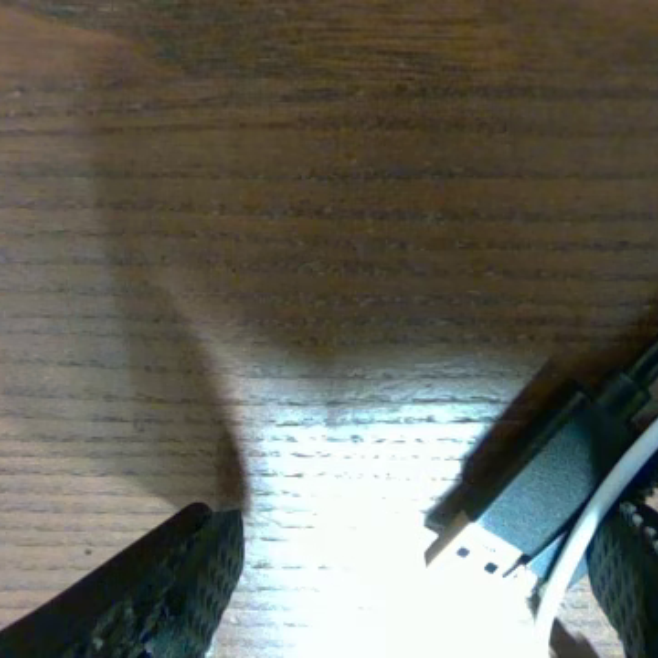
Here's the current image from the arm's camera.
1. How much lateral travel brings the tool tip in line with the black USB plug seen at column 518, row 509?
Close to 1.7 cm right.
